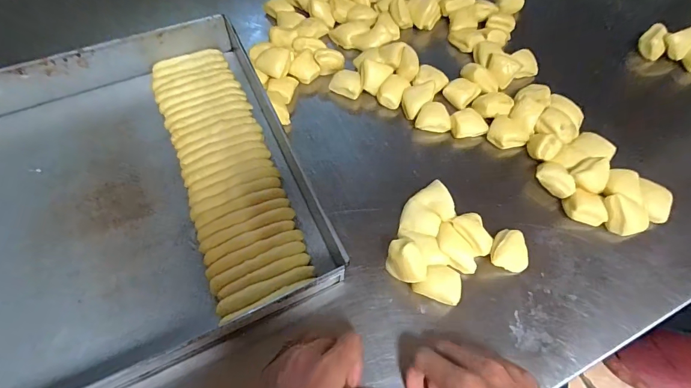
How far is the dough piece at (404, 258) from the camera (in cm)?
38.5
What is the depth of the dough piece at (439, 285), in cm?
38.0
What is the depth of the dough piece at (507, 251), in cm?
40.1
